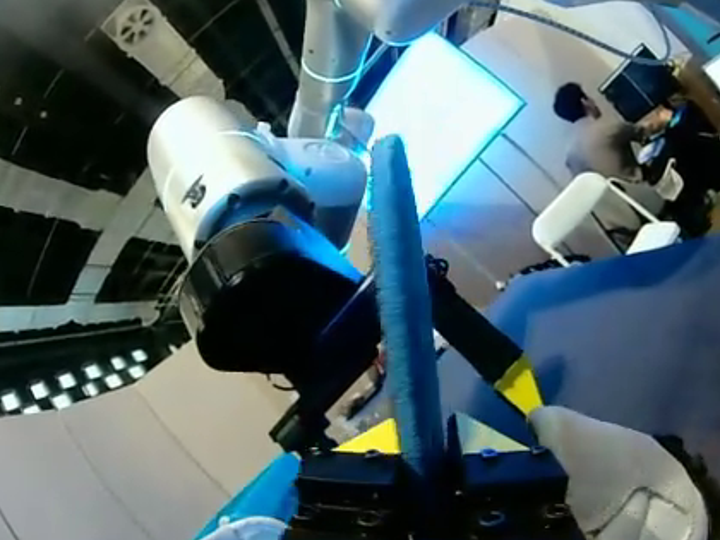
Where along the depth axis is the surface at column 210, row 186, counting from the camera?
0.7 ft
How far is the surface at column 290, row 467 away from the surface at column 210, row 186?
1.9 ft
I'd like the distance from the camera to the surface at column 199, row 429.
7.3 ft
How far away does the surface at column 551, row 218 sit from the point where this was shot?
4.5 ft
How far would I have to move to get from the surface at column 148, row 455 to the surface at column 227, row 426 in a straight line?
2.2 ft
